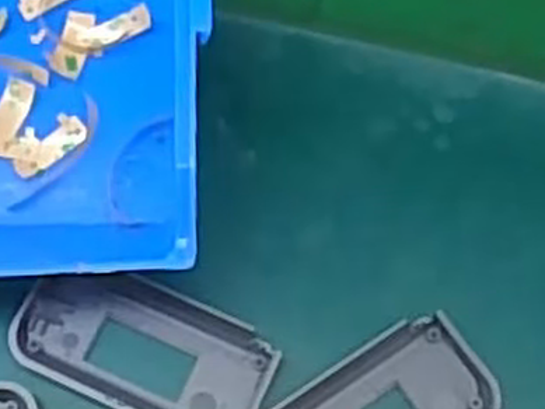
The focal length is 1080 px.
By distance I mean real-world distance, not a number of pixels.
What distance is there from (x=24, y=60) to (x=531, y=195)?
17.3 centimetres

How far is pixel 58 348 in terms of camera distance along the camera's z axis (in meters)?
0.32

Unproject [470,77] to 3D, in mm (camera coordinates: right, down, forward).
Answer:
(68, -44, 373)

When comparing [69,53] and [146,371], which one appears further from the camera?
[69,53]

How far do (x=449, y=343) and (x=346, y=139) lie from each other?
76 mm

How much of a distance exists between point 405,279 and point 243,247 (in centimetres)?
5.2

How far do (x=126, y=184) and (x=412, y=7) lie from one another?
0.438 feet

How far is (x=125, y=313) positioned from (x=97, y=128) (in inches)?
2.43

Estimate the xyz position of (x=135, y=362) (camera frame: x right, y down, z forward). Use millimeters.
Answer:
(-41, 47, 325)

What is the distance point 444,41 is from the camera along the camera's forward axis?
0.39 metres

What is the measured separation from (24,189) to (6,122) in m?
0.02

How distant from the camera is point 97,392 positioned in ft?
1.03

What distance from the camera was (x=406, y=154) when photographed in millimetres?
359

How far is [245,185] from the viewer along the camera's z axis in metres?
0.35

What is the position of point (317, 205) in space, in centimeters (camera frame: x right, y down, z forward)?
(1.5, 0.0, 35.2)

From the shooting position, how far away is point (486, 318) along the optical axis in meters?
0.34

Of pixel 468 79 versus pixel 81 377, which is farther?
pixel 468 79

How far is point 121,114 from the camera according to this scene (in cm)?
35.0

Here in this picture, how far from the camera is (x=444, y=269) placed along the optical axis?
34.3cm

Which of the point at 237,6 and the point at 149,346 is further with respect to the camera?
the point at 237,6

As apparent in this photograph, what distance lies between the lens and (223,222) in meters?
0.34
